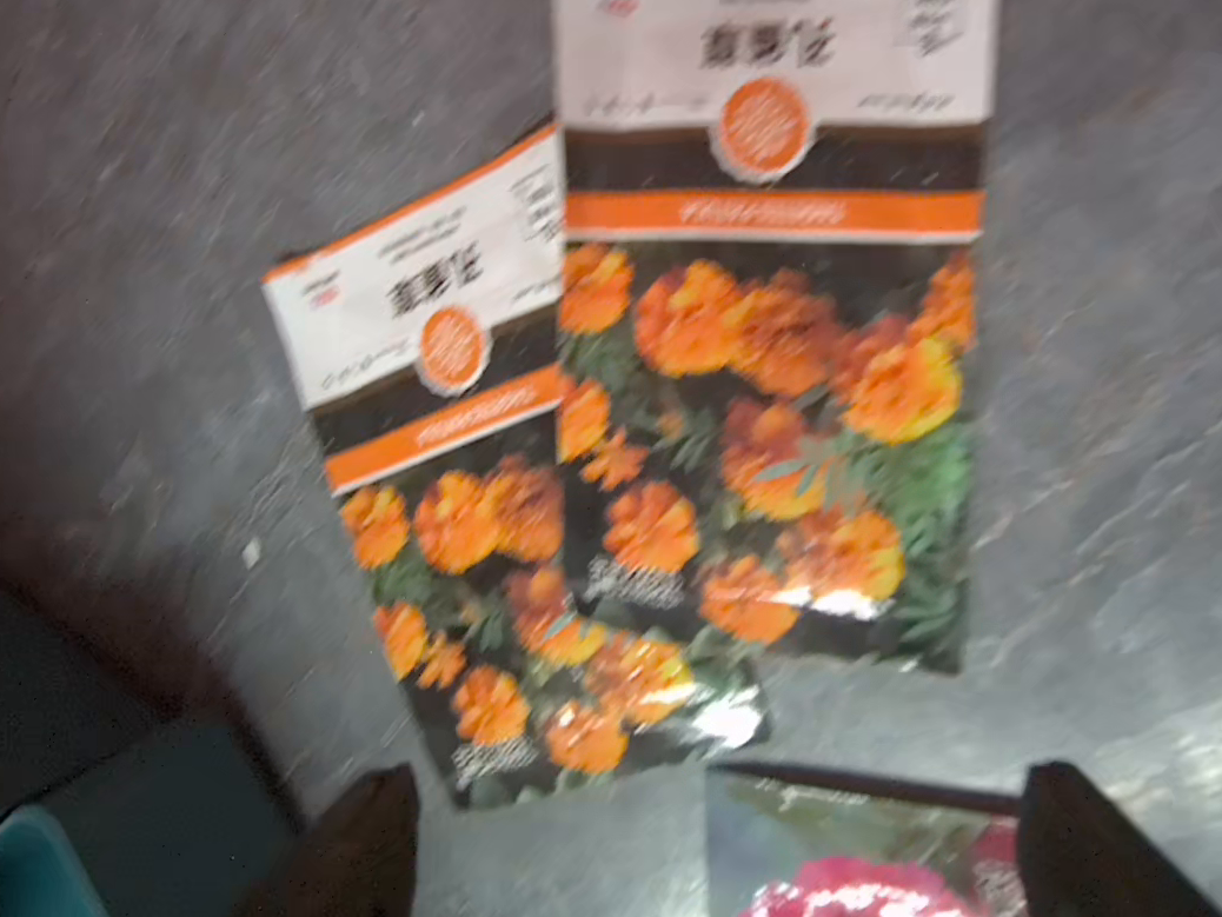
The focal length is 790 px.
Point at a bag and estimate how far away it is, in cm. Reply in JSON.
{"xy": [770, 78], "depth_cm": 20.6}
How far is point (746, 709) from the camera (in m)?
0.226
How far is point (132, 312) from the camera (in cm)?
27.9
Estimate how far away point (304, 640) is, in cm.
26.9
